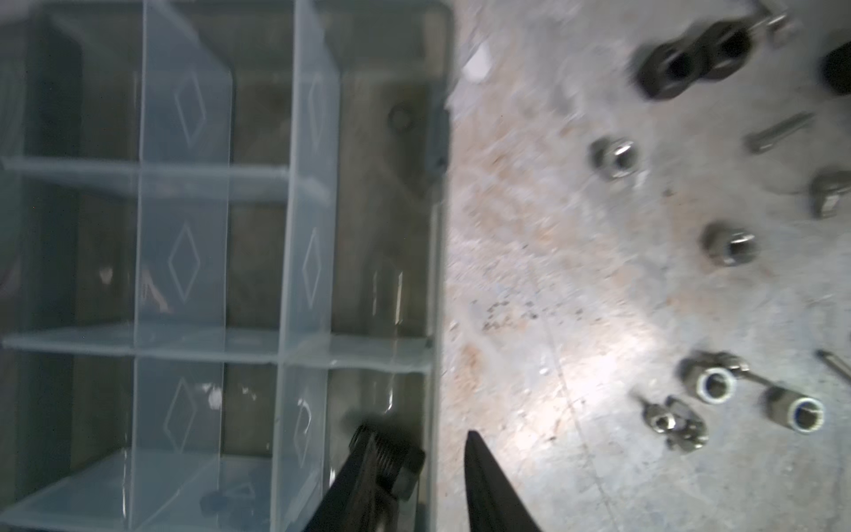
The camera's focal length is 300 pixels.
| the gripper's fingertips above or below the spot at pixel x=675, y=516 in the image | above |
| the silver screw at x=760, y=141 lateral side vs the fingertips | right |
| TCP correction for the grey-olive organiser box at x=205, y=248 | left: 4.6 inches, up: 1.0 inches |
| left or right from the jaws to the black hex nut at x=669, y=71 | right |
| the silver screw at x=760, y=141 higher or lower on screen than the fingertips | higher |
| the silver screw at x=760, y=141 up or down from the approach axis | up |
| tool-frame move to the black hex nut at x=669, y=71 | right: 5.1 inches, up: 4.1 inches, forward: 4.7 inches |
